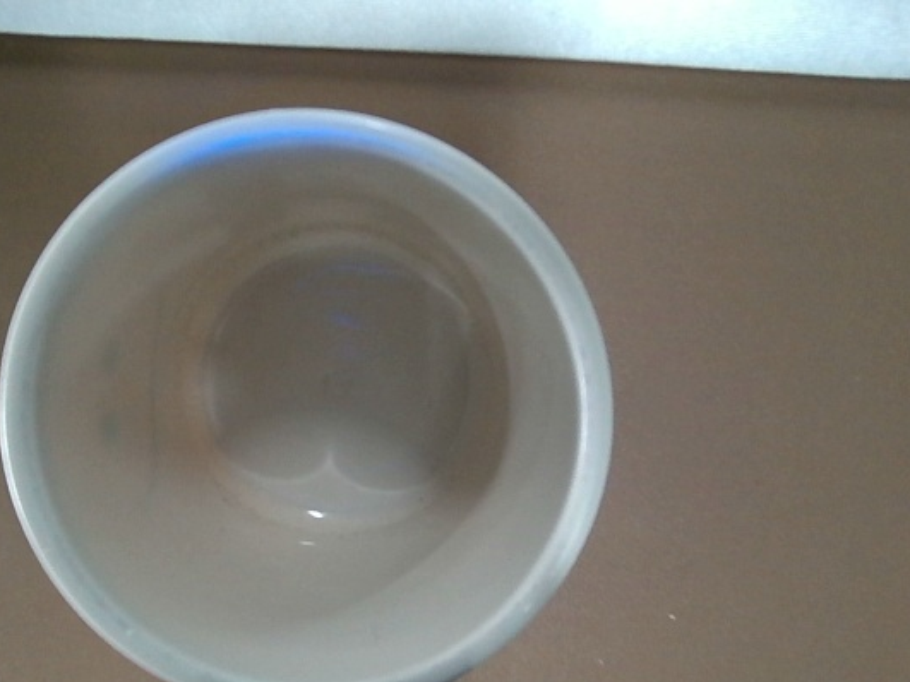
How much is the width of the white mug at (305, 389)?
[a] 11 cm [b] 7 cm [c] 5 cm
a
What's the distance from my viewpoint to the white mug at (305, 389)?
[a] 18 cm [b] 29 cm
a
